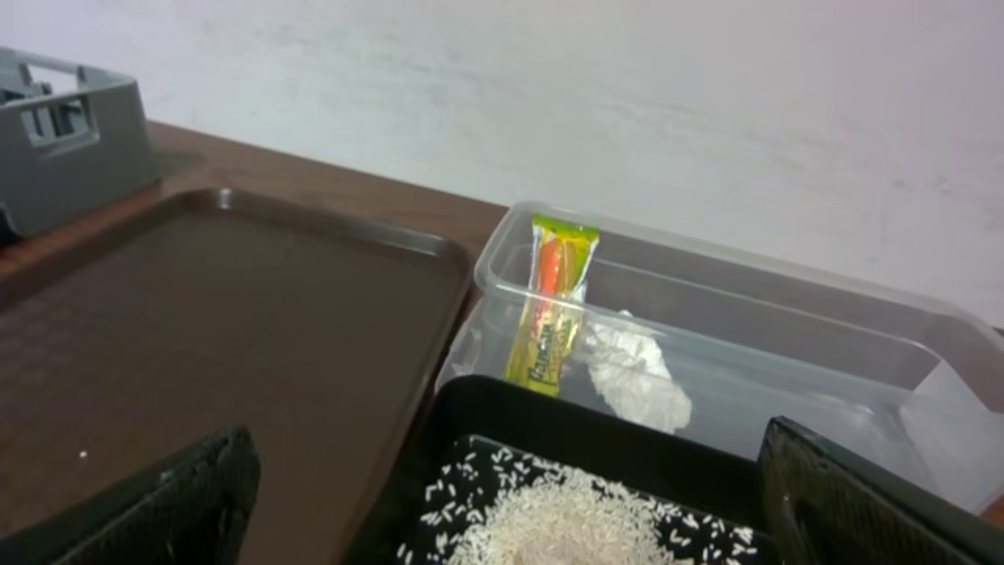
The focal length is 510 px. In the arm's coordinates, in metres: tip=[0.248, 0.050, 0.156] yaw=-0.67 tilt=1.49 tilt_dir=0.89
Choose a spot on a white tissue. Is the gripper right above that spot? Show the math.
White tissue: pixel (639, 391)
Going straight down, the gripper lands: below the picture
Gap right in the picture ≈ 0.108 m
Gap up in the picture ≈ 0.187 m
Picture right, in the arm's axes = (cos(yaw), sin(yaw)) = (cos(-0.67), sin(-0.67)) = (0.784, -0.621)
Picture up, in the arm's axes = (-sin(yaw), cos(yaw)) = (0.621, 0.784)
Move = gap right · picture right + gap up · picture up = 0.108 · (0.784, -0.621) + 0.187 · (0.621, 0.784) = (0.201, 0.080) m
New position = tip + move = (0.248, 0.050) + (0.201, 0.080) = (0.449, 0.130) m
Distance to move = √(0.201² + 0.080²) = 0.216 m
Lined up (within 0.02 m)? 0.216 ≥ 0.02, so no
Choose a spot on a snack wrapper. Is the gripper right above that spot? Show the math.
Snack wrapper: pixel (567, 242)
Going straight down, the gripper lands: below the picture
Gap right in the picture ≈ 0.054 m
Gap up in the picture ≈ 0.252 m
Picture right, in the arm's axes = (cos(yaw), sin(yaw)) = (cos(-0.67), sin(-0.67)) = (0.784, -0.621)
Picture up, in the arm's axes = (-sin(yaw), cos(yaw)) = (0.621, 0.784)
Move = gap right · picture right + gap up · picture up = 0.054 · (0.784, -0.621) + 0.252 · (0.621, 0.784) = (0.199, 0.164) m
New position = tip + move = (0.248, 0.050) + (0.199, 0.164) = (0.447, 0.214) m
Distance to move = √(0.199² + 0.164²) = 0.258 m
Lined up (within 0.02 m)? 0.258 ≥ 0.02, so no
